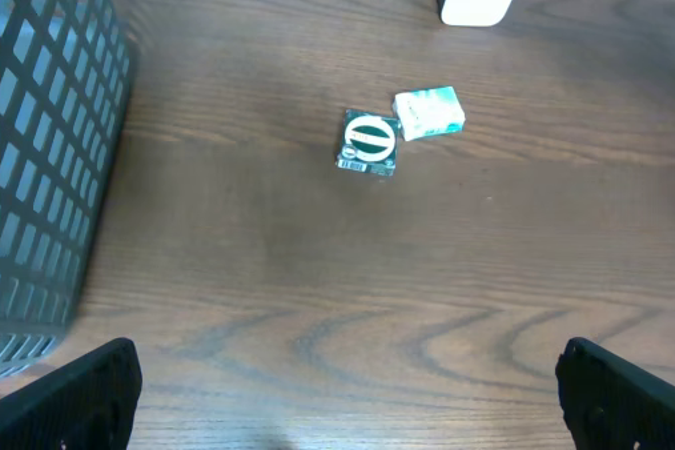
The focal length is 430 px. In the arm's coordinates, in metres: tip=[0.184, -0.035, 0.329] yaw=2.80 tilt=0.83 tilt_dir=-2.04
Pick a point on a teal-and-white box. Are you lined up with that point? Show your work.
Teal-and-white box: at (429, 111)
Where the gripper would land if lowered vertically: (291, 373)
Gap right in the image ≈ 0.139 m
Gap up in the image ≈ 0.283 m
Image right, in the arm's axes = (cos(yaw), sin(yaw)) = (cos(2.80), sin(2.80)) = (-0.942, 0.335)
Image up, in the arm's axes = (-sin(yaw), cos(yaw)) = (-0.335, -0.942)
Move = gap right × image right + gap up × image up = 0.139 × (-0.942, 0.335) + 0.283 × (-0.335, -0.942) = (-0.226, -0.220) m
Goal = tip + move = (0.184, -0.035) + (-0.226, -0.220) = (-0.042, -0.255) m
Length of the move = √((-0.226)² + (-0.220)²) = 0.315 m
Lined up (within 0.02 m)? 0.315 ≥ 0.02, so no
